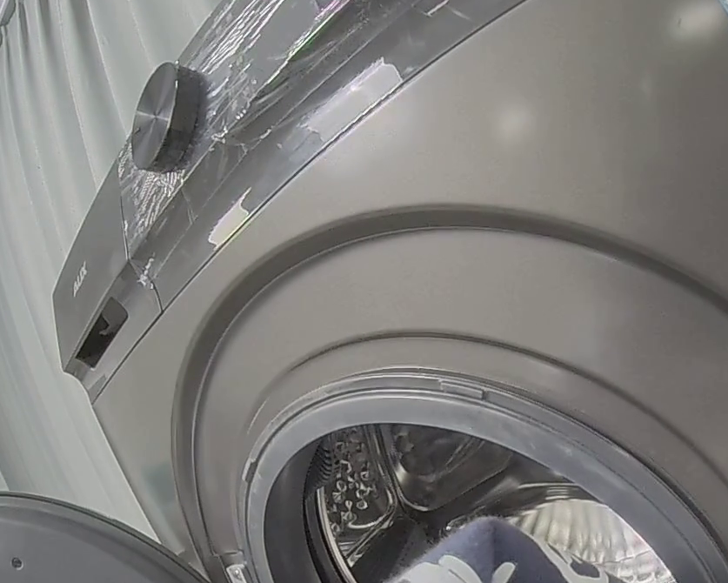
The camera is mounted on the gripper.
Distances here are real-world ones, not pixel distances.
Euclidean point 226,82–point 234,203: 5.9 cm
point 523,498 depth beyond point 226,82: 26.0 cm
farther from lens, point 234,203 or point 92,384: point 92,384
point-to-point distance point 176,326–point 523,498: 42.6 cm
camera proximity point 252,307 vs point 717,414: point 717,414
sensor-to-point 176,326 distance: 27.7 cm
